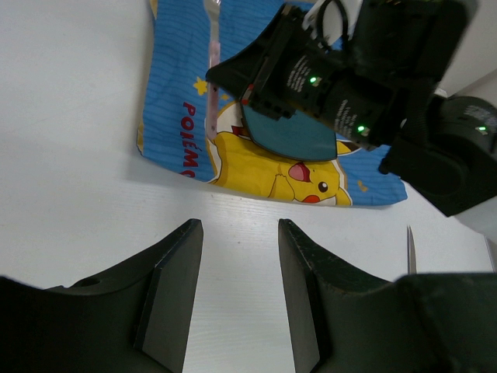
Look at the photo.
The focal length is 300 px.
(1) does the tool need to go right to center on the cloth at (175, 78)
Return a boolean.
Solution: false
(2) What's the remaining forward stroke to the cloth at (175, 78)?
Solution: 0.302 m
